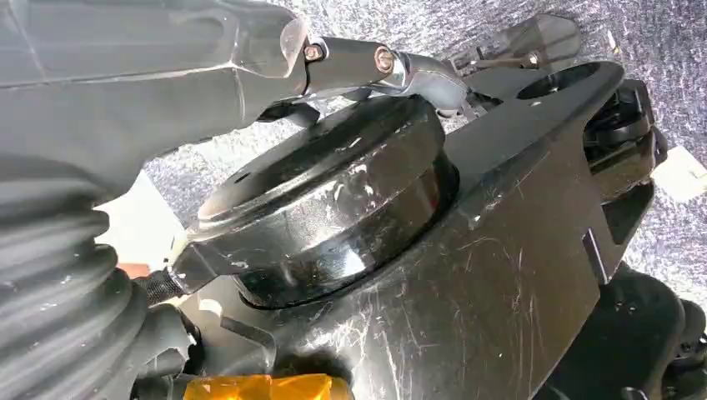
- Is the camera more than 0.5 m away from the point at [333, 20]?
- Yes.
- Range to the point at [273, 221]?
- 0.145 m.
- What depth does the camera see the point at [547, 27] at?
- 0.842 m.
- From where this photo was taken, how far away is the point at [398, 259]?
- 0.160 m.
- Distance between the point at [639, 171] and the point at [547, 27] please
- 0.745 m.
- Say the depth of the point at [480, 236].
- 0.178 m.
